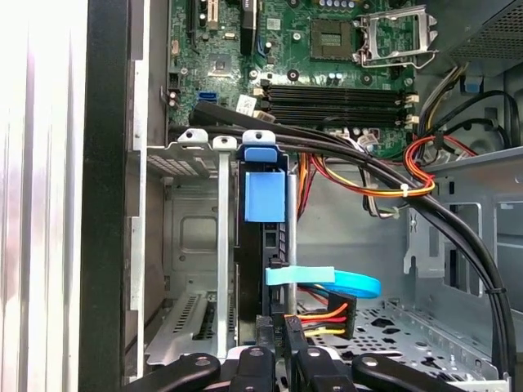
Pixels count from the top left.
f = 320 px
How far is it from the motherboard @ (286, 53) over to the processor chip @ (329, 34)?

approx. 4.8 centimeters

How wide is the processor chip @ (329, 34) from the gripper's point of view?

approx. 4.1 centimeters

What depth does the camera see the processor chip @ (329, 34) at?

approx. 32.2 centimeters

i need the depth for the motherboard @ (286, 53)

approx. 31.8 centimeters

